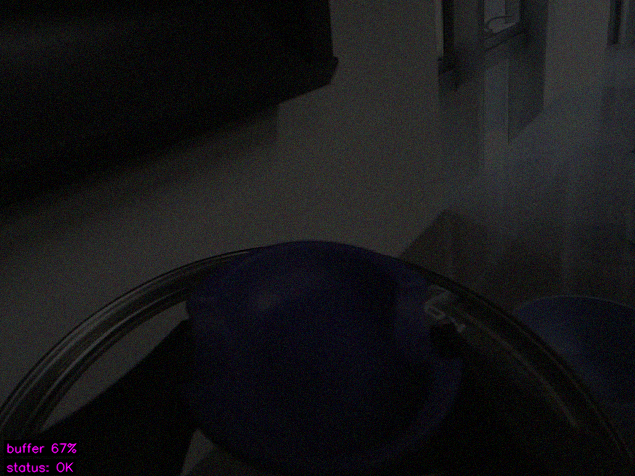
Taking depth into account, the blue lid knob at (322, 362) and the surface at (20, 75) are 25 cm apart.
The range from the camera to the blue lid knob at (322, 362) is 10 cm.
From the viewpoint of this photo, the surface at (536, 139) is 113 cm away.
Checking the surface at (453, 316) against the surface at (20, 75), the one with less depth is the surface at (453, 316).
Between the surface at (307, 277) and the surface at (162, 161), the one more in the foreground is the surface at (307, 277).
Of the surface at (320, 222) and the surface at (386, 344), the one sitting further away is the surface at (320, 222).
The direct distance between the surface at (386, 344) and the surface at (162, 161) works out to 32 cm.
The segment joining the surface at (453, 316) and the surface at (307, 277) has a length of 8 cm.
